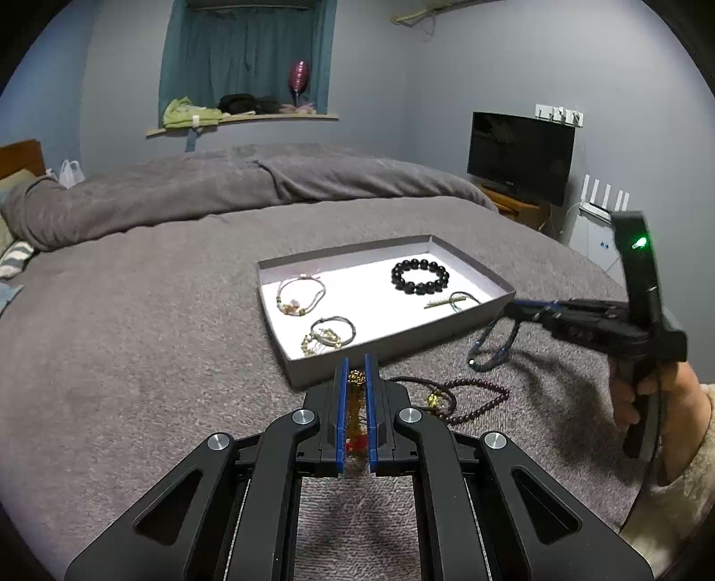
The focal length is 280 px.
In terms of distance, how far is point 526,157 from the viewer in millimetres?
1157

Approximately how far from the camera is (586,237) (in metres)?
0.92

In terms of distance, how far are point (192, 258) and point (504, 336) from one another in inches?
19.80

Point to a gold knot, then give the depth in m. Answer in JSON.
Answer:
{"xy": [432, 398], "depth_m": 0.212}

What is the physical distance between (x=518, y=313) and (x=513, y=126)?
60.13 inches

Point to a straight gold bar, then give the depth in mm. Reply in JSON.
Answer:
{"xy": [450, 301], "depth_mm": 342}

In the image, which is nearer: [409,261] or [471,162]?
[409,261]

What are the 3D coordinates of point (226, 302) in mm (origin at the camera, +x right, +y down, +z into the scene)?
(-168, 10, 327)

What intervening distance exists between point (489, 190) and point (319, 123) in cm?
150.7

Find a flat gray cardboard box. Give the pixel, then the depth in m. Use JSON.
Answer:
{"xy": [404, 341], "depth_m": 0.250}

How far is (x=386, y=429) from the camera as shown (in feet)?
0.24

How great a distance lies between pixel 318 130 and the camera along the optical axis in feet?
6.67

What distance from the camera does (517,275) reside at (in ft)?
1.34

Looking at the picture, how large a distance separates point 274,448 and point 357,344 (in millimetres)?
166

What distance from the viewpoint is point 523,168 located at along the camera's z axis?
120.4 cm

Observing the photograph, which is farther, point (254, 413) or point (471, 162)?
point (471, 162)

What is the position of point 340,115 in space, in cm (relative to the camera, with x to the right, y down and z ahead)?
(-15.0, -156.3, 203.1)

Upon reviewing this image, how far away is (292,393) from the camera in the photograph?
0.716ft

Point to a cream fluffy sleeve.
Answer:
(679, 501)

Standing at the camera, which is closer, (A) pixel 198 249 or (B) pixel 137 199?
(A) pixel 198 249

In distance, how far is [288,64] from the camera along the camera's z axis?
199.6 cm
